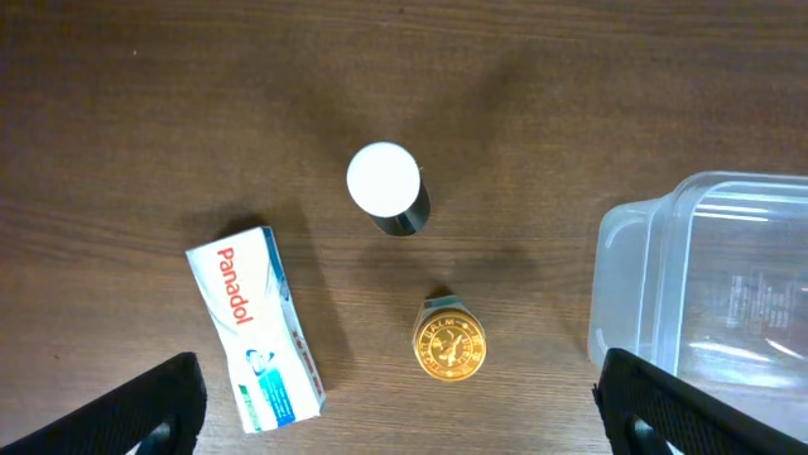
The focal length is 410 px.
(1) I need the approach-axis distance from the fingertips to the gold-lidded jar.
Solution: 10.3 cm
(2) Looking at the image, how far left or right of the fingertips is the Panadol box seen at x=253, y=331?
Solution: 9.1 cm to the left
(3) How far forward, along the gripper's axis, is the Panadol box from the tips of the jaws?
Solution: 12.3 cm
(4) Sideways move to line up with the gold-lidded jar, please.
Solution: 2.5 cm to the right
